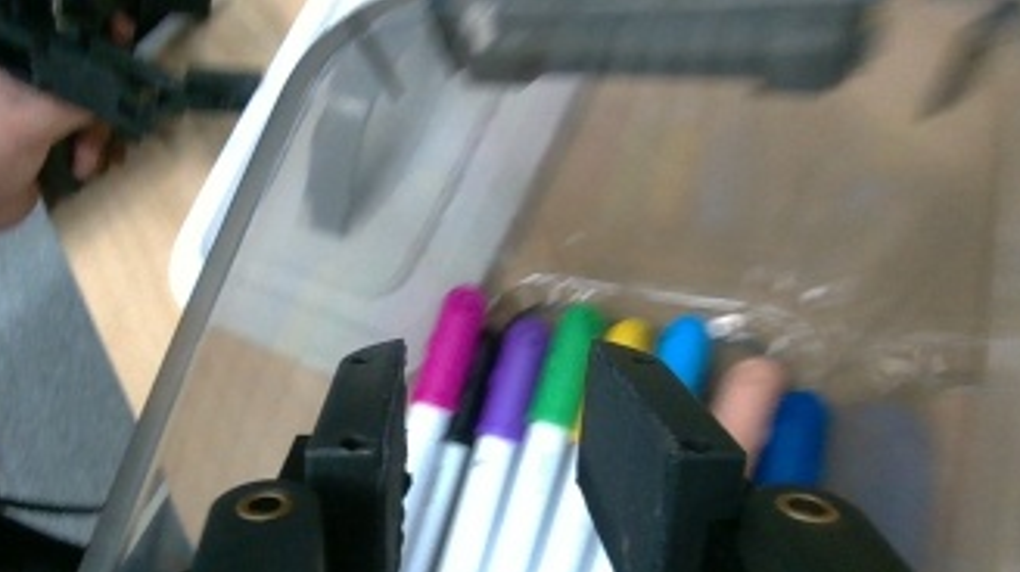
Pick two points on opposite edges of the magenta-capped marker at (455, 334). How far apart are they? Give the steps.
True size ≈ 4.8 cm
Edge pixels: (432, 405), (471, 287)
Size in the image = √((471 - 432)² + (405 - 287)²) = 124 px
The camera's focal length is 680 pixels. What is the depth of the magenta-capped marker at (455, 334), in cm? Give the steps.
Distance from the camera = focal length · true size / size in the image = 680 · 4.8 / 124 = 26.3 cm
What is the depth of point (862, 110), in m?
0.15
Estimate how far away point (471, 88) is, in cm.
19.2
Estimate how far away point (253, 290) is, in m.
0.17
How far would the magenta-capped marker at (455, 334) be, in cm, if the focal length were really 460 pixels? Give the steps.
Distance from the camera = focal length · true size / size in the image = 460 · 4.8 / 124 = 17.8 cm
